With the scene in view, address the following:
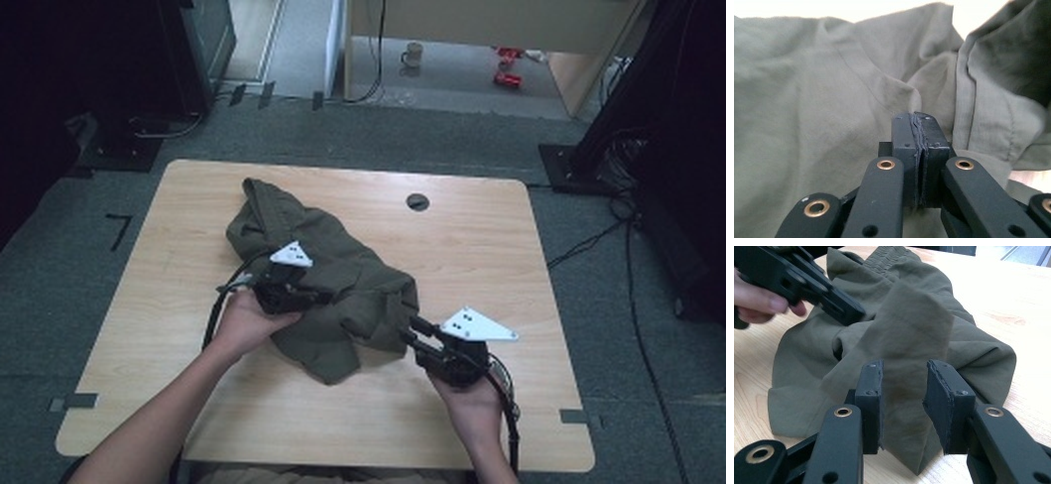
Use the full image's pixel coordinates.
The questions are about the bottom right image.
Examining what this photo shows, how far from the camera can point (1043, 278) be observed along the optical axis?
0.36 m

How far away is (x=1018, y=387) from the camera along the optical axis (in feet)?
0.70

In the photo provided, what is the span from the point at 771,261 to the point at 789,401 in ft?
0.42

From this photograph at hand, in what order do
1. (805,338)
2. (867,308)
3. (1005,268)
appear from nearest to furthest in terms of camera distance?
(805,338) < (867,308) < (1005,268)

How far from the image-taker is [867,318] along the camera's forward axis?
229mm

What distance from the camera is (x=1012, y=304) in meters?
0.32

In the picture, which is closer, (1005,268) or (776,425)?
(776,425)

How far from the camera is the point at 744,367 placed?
28.3 cm

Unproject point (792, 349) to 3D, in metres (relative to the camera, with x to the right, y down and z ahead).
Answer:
(-0.116, -0.018, 0.246)

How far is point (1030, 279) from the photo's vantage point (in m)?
0.36

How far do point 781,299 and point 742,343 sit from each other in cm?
18.4

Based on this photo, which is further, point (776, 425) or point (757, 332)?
point (757, 332)

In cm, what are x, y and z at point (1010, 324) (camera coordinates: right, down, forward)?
(15.5, -5.3, 28.4)

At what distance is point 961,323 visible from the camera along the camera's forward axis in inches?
9.12

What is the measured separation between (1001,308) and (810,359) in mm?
269

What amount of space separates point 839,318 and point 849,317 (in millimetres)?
11

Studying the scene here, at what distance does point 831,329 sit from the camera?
225 millimetres
